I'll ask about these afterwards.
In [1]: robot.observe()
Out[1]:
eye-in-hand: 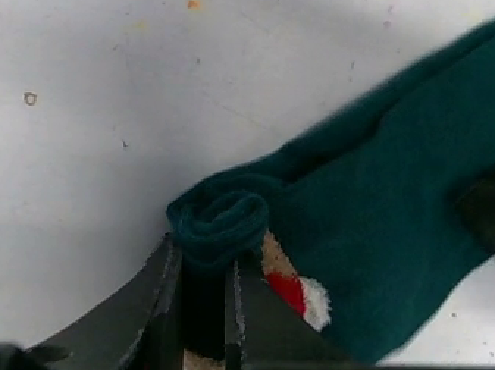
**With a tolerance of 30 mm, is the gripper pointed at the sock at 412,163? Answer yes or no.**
No.

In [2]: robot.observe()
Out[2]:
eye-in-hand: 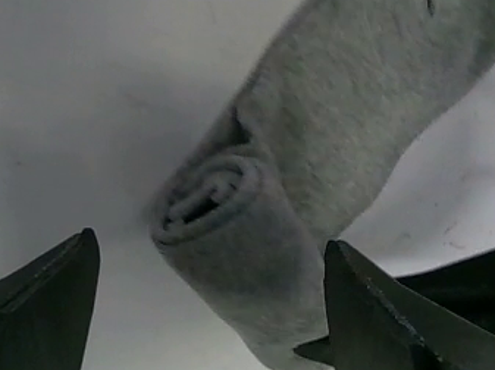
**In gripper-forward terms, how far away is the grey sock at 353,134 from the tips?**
66 mm.

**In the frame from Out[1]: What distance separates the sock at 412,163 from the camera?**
175 mm.

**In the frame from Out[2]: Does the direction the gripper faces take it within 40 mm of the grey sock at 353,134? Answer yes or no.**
No.

